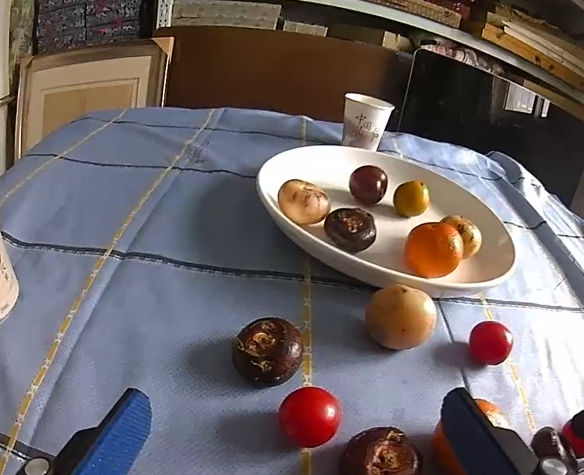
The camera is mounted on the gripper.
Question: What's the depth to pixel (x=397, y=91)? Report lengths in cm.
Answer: 125.3 centimeters

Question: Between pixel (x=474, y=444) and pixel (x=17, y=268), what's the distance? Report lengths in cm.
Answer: 31.2 centimeters

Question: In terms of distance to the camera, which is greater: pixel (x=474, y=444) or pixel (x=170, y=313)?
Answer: pixel (x=170, y=313)

